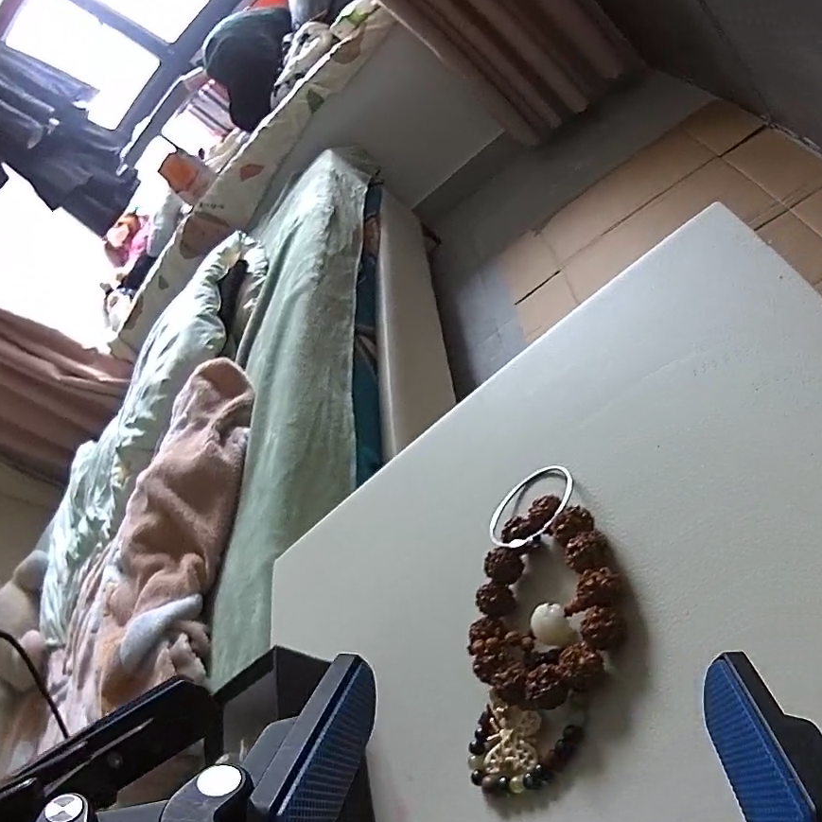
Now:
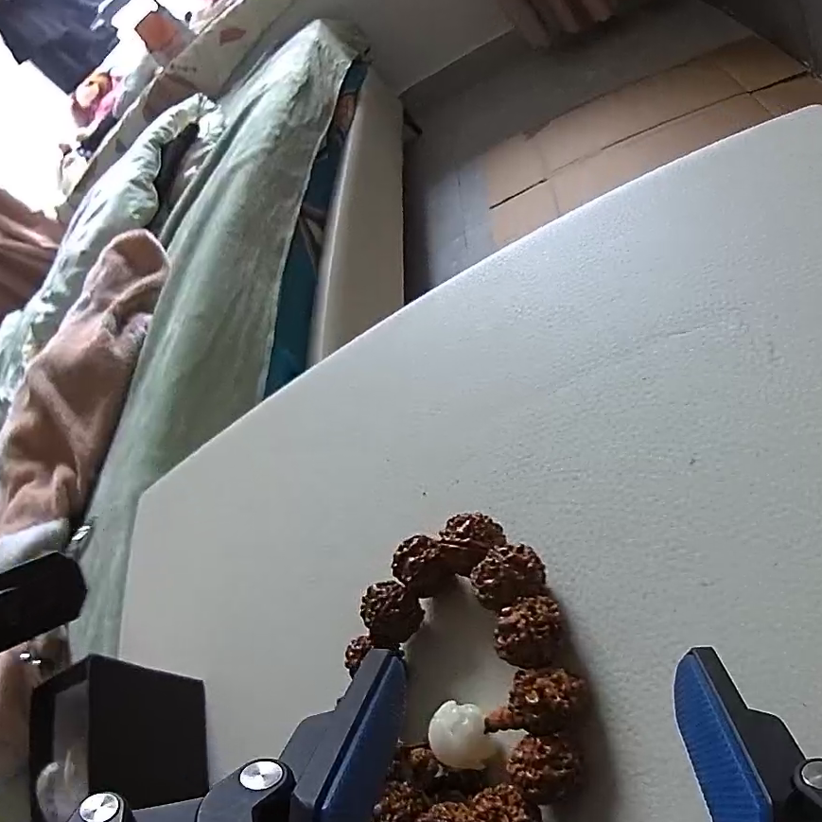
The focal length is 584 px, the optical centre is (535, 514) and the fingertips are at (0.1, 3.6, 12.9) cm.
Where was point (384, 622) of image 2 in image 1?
[498, 570]
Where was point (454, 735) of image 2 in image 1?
[547, 618]
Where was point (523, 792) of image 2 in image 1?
[590, 642]
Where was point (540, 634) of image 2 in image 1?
[592, 548]
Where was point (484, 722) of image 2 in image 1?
[564, 610]
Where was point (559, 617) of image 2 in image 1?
[602, 537]
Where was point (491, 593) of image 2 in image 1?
[560, 533]
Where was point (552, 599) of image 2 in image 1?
[597, 529]
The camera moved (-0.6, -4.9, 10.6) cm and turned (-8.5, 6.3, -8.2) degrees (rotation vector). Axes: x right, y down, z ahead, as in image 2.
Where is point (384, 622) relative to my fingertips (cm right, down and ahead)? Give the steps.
Match in image 1: (498, 570)
Lens distortion: small
Corrected for the turn = (498, 570) rotated by (8.5, -6.3, 8.2) degrees = (432, 473)
Disparity in y = 473 - 622 = -149 px
Pixels from centre = 473 - 514 = -41 px
Depth = (focal length * move down - pixels from centre * move ahead) / disparity = (584 * (-4.9) - (-41) * 10.6) / (-149) = (-2861.6 - (-434.6)) / (-149) = -2427 / (-149) = 16.3 cm
Right of the camera ~ -4.3 cm
Down from the camera ~ 3.1 cm
From the fingertips = (right, down, depth) - fingertips = (-4.3, 3.1, 16.3) - (0.1, 3.6, 12.9) = (-4.4, -0.5, 3.4) cm
Would the fingertips close on that exact spot? no
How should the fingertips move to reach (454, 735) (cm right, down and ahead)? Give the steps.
Match in image 1: (547, 618)
Lens distortion: small
Corrected for the turn = (547, 618) rotated by (8.5, -6.3, 8.2) degrees = (474, 527)
Disparity in y = 527 - 735 = -208 px
Pixels from centre = 527 - 514 = 13 px
Depth = (focal length * move down - pixels from centre * move ahead) / disparity = (584 * (-4.9) - 13 * 10.6) / (-208) = (-2861.6 - 137.8) / (-208) = -2999.4 / (-208) = 14.4 cm
Right of the camera ~ -2.1 cm
Down from the camera ~ 5.8 cm
From the fingertips = (right, down, depth) - fingertips = (-2.1, 5.8, 14.4) - (0.1, 3.6, 12.9) = (-2.2, 2.2, 1.5) cm
Would the fingertips close on that exact spot? no
